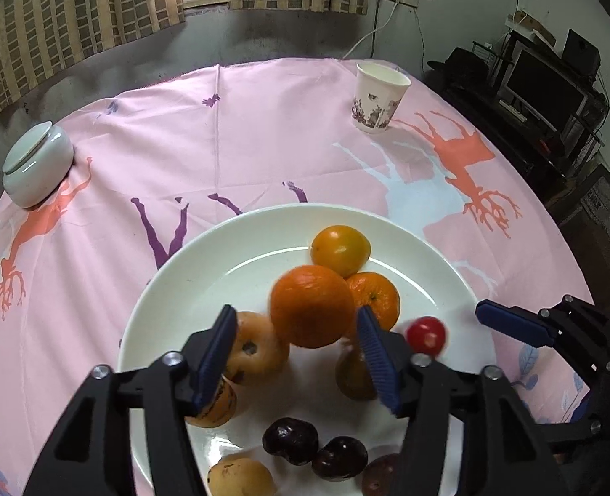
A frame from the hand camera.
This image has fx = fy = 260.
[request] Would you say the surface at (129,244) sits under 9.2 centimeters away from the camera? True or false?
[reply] false
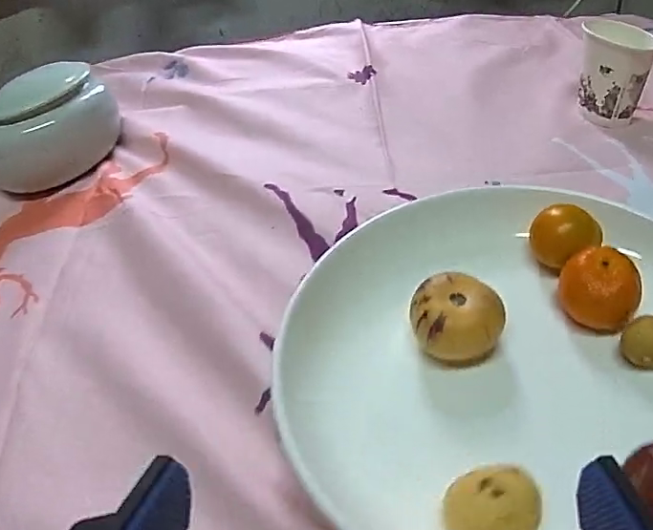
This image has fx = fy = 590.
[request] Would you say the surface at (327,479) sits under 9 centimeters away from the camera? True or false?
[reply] false
